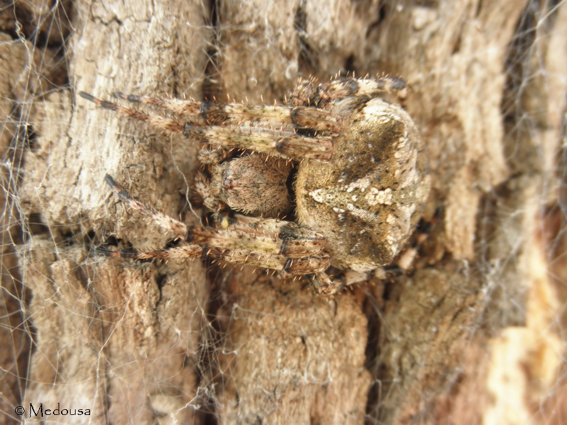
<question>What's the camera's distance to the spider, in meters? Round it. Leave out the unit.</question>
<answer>0.03</answer>
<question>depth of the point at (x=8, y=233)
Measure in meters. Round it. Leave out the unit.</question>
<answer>0.03</answer>
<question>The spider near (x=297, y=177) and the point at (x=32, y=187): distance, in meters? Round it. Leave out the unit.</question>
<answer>0.02</answer>
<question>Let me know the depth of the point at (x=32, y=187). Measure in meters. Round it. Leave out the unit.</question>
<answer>0.03</answer>
